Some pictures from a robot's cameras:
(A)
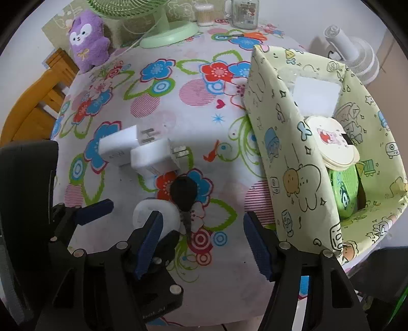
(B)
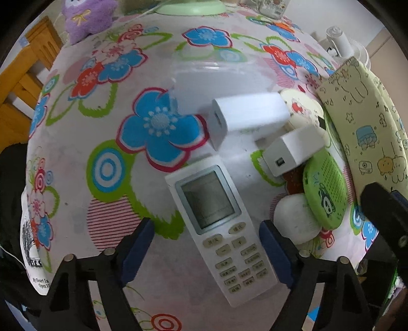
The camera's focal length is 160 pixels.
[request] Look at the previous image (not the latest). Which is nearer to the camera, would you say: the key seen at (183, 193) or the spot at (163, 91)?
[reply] The key seen at (183, 193) and the spot at (163, 91) differ in depth, and the closer of them is the key seen at (183, 193).
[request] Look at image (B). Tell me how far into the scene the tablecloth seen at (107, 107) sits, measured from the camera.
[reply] The tablecloth seen at (107, 107) appears at a camera distance of 13.4 cm.
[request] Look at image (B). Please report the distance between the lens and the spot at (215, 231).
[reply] Measured from the camera, the spot at (215, 231) is 10.5 cm away.
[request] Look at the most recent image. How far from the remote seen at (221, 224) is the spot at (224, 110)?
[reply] The real-world distance between the spot at (224, 110) and the remote seen at (221, 224) is approximately 7.7 cm.
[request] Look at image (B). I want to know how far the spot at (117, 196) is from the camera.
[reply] The camera's distance to the spot at (117, 196) comes out to 12.0 cm.
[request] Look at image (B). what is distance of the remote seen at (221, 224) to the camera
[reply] Along the camera's viewing axis, the remote seen at (221, 224) is 10.6 cm out.
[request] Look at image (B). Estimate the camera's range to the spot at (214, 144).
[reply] The depth of the spot at (214, 144) is 13.2 cm.
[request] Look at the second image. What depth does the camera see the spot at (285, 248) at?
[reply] The estimated depth of the spot at (285, 248) from the camera is 7.4 cm.
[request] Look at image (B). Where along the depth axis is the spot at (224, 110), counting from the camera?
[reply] Seen from the camera, the spot at (224, 110) lies at a depth of 9.3 cm.
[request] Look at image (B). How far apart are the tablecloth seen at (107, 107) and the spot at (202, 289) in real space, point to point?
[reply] The actual distance between the tablecloth seen at (107, 107) and the spot at (202, 289) is close to 20.4 cm.
